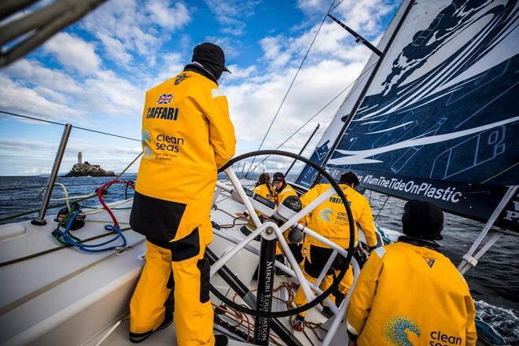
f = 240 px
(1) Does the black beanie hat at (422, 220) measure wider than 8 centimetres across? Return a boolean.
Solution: true
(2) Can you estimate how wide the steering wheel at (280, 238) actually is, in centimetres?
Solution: 96.8 centimetres
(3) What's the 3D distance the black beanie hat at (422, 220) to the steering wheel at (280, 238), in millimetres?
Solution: 766 millimetres
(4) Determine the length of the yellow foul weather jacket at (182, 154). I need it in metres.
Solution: 0.826 metres
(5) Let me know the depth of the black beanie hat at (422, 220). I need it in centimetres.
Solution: 129.4 centimetres
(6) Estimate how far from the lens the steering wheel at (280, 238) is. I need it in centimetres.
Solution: 143.4 centimetres
